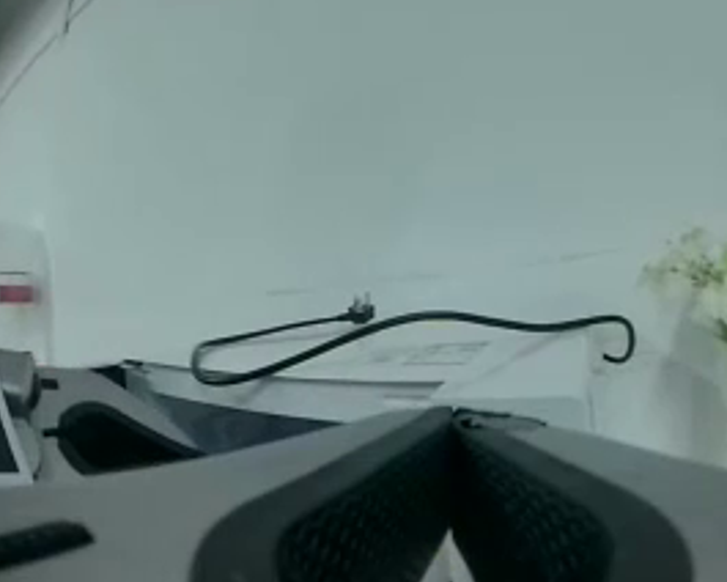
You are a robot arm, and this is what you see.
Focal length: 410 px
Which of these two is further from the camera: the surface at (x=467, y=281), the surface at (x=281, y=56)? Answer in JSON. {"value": "surface at (x=281, y=56)"}
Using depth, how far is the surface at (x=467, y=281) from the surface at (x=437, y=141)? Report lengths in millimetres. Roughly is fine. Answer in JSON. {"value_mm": 212}
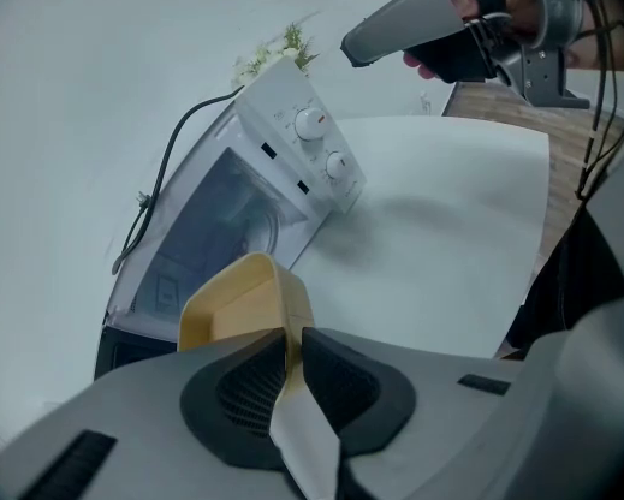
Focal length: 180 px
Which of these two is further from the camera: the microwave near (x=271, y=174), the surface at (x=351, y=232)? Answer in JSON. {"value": "surface at (x=351, y=232)"}
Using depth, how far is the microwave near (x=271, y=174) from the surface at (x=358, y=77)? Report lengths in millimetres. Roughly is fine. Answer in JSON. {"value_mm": 718}
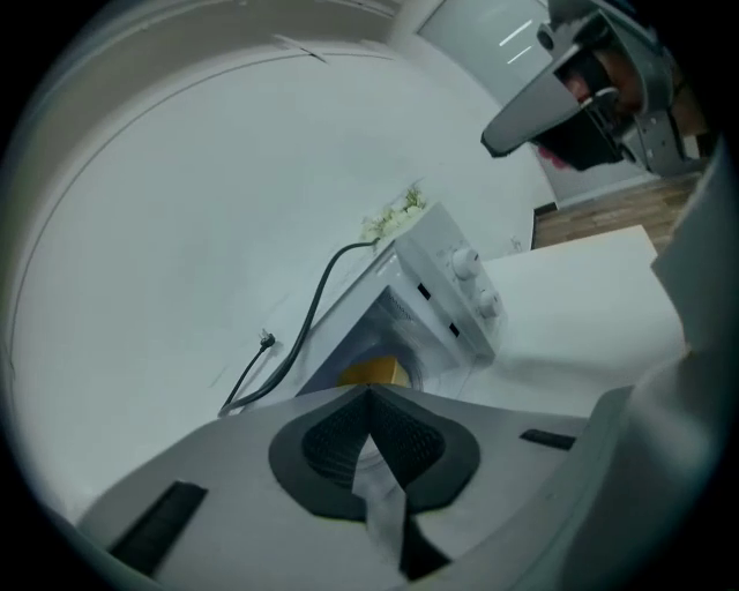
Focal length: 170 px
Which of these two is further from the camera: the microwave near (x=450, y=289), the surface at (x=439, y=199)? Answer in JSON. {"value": "surface at (x=439, y=199)"}
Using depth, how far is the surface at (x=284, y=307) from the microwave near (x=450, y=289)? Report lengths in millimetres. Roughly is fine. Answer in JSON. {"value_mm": 406}
